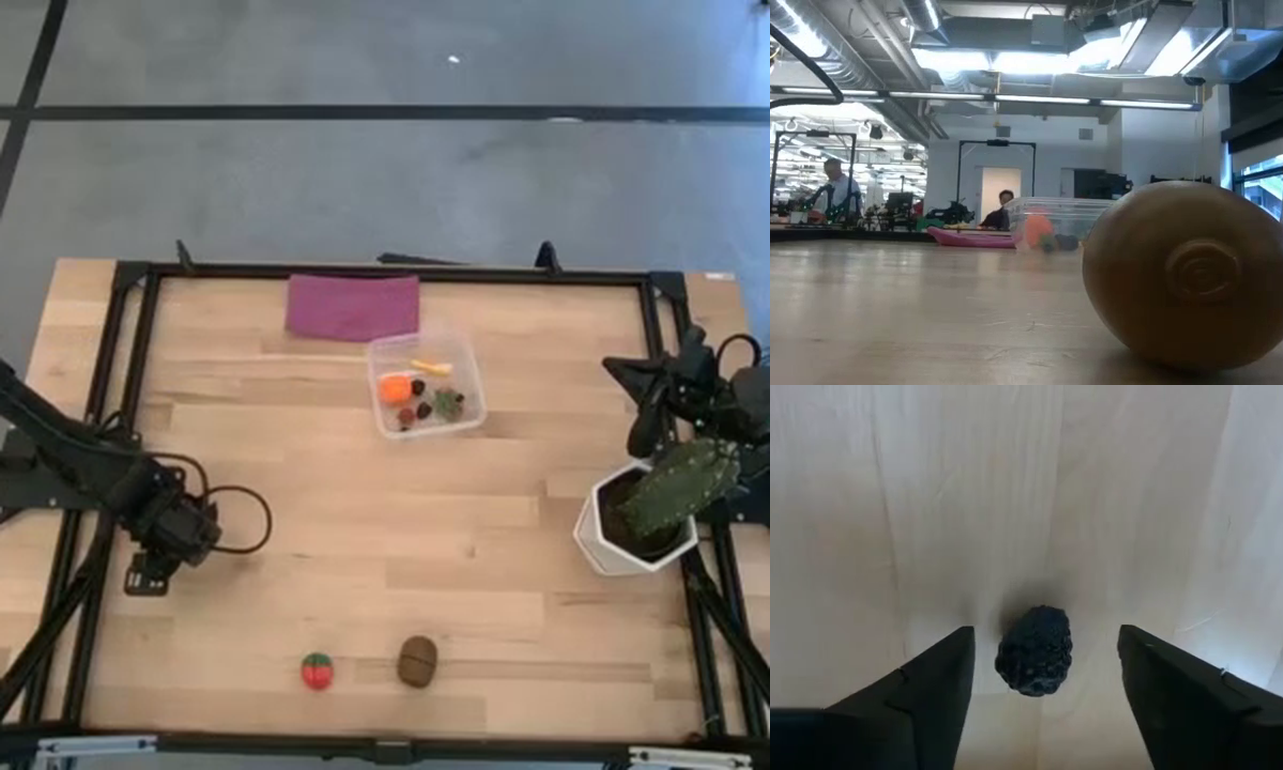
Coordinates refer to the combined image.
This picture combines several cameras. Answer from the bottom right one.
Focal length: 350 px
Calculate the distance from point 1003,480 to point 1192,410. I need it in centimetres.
It comes to 5.4 cm.

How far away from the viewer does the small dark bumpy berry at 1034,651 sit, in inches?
Depth: 3.9 in.

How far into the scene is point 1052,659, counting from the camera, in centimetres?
10.0 cm.

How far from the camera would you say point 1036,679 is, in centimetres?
Maybe 9.8 cm.

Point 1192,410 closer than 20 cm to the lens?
Yes.

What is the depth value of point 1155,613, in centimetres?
The depth is 12.2 cm.

